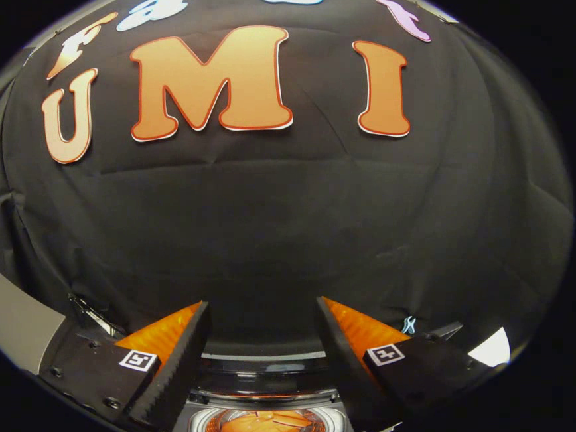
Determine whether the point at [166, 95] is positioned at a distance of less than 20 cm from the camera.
no
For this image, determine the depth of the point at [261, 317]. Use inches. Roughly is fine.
It's 27 in away.
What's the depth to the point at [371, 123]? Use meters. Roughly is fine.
Close to 0.44 m.
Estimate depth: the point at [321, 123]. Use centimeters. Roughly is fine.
About 43 cm.
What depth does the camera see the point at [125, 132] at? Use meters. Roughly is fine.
0.38 m, roughly.
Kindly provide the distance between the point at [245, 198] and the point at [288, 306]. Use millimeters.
About 451 mm apart.
